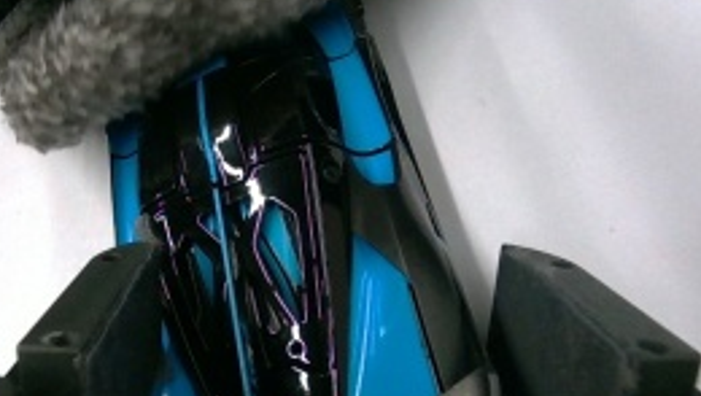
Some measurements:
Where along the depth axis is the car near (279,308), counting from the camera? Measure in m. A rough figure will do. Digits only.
0.08
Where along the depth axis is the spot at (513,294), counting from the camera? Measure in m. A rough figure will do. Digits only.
0.09
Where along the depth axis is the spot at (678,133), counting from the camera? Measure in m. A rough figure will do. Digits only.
0.12
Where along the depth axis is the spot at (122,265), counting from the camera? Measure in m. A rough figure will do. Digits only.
0.08
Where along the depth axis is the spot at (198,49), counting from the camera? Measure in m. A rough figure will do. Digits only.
0.11
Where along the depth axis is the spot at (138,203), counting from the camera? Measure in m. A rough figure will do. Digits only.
0.10
